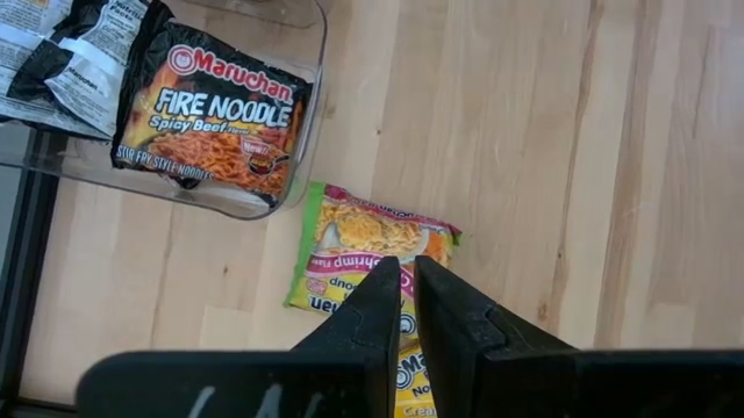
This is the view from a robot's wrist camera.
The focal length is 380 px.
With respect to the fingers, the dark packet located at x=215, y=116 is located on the left.
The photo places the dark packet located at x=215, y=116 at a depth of 30 cm.
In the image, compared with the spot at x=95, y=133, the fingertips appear lower.
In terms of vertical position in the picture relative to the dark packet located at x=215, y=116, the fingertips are further down.
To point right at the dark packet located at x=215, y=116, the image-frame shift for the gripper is up.
